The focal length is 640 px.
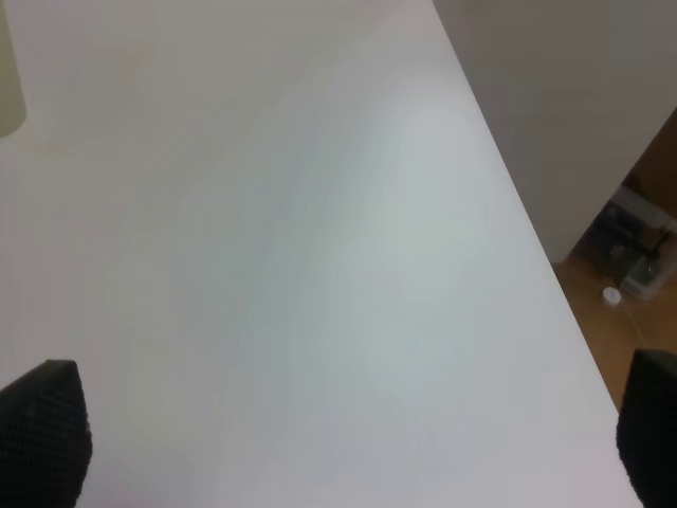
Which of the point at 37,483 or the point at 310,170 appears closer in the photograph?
the point at 37,483

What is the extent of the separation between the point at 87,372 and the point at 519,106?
0.66 meters

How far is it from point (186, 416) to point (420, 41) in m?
0.34

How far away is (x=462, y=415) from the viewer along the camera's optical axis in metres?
0.30

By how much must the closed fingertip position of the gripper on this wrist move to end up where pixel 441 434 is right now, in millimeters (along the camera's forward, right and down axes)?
(175, 44, 51)

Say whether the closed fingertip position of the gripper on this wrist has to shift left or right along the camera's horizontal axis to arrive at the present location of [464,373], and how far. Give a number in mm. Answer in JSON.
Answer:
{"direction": "right", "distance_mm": 59}

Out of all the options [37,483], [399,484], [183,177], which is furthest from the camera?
[183,177]

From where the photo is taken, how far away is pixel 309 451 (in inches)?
11.26

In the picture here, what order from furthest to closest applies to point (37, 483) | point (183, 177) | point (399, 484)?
point (183, 177) > point (399, 484) > point (37, 483)

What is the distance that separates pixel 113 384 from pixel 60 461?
204 millimetres

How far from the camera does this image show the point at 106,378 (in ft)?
1.00

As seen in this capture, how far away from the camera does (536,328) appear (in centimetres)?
33.4

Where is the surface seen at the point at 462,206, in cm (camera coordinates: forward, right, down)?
(38.7, 7.7, -3.1)

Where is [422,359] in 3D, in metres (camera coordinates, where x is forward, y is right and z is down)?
(0.320, 0.043, 0.051)

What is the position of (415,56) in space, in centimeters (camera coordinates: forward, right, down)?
(48.3, 6.0, -15.2)

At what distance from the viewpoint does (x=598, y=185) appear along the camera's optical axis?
945 mm

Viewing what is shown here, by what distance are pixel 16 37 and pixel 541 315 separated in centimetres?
42.9

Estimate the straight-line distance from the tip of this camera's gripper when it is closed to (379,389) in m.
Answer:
0.19

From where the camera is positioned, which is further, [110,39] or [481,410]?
[110,39]

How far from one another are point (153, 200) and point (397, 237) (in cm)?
14.7

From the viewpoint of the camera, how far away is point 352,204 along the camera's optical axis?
38.7 cm

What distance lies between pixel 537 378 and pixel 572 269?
92.9 cm

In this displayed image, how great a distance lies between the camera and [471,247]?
0.37m

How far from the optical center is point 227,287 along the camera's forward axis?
0.34 meters

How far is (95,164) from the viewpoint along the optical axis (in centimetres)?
40.1

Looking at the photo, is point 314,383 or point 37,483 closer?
point 37,483

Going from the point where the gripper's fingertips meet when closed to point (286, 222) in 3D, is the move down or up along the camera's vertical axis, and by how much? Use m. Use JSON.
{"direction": "up", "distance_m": 0.051}
